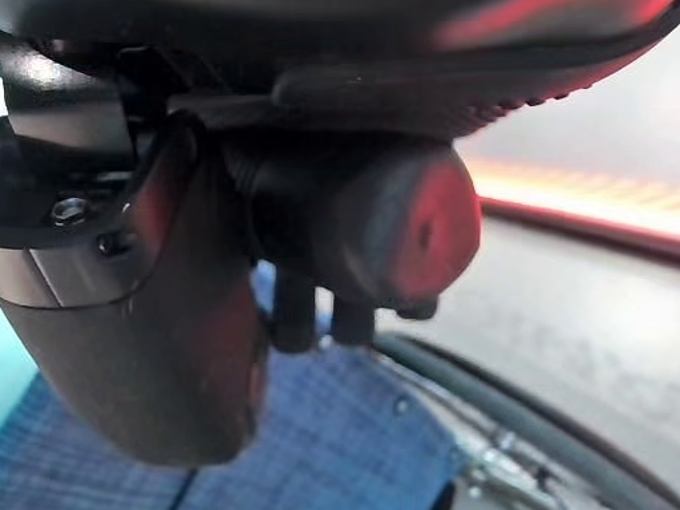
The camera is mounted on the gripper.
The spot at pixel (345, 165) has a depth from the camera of 7.1 cm.
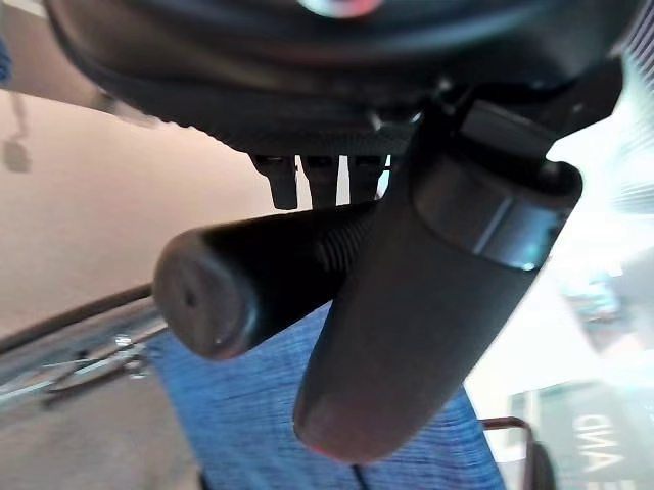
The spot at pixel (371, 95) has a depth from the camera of 5.1 cm.
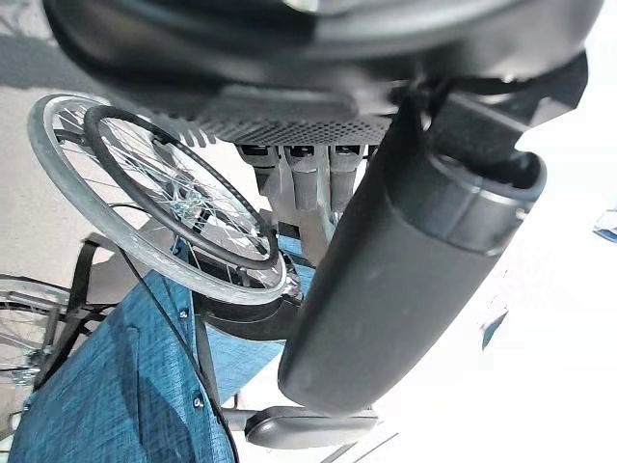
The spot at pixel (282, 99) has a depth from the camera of 6.0 cm.
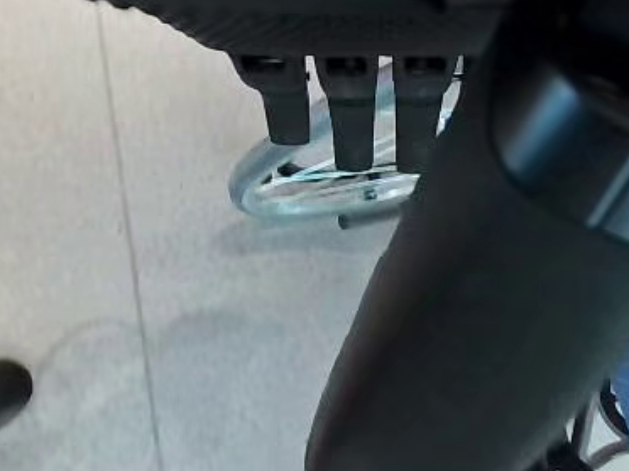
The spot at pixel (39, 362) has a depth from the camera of 63.4 cm.
